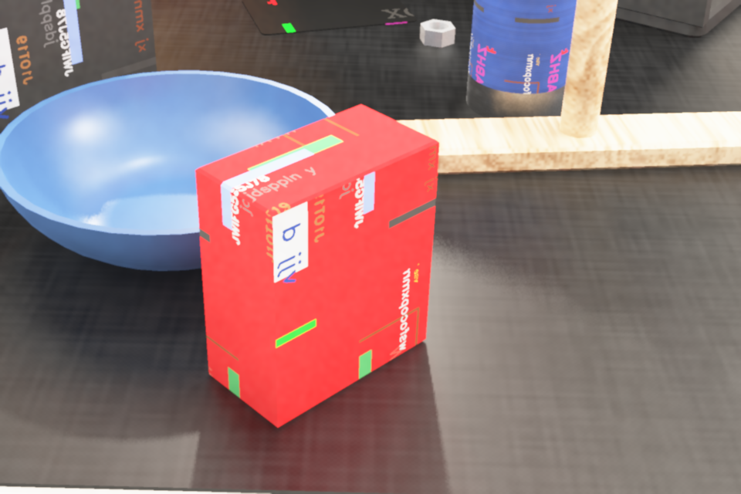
For this image, determine the depth of the bowl at pixel (138, 158). Round it. Use a full sentence. -> The depth of the bowl at pixel (138, 158) is 17 inches.
Which object has the greater depth, the nut at pixel (437, 33) or the box at pixel (316, 258)? Use a full sentence. -> Of the pair the nut at pixel (437, 33) and the box at pixel (316, 258), the one farther out is the nut.
Tell me the distance from the viewpoint to point (120, 238). Round it. Use a full sentence. -> Looking through the camera, point (120, 238) is about 13 inches away.
How long would a straight line from the nut at pixel (437, 33) to the bowl at pixel (138, 158) be? Round it. Use a full sentence. -> As the crow flies, the nut at pixel (437, 33) to the bowl at pixel (138, 158) is 7 inches.
Length of the straight line joining point (94, 468) and the box at pixel (316, 258)? Round it. Use a full sentence. -> The vector from point (94, 468) to the box at pixel (316, 258) has a length of 3 inches.
Find which of point (94, 468) and point (517, 69) lies farther from the camera. Use a full sentence. -> From the camera's viewpoint, the farther of point (94, 468) and point (517, 69) is point (517, 69).
Is it the case that point (238, 360) lies farther from the camera than point (11, 146)? True or false? -> False.
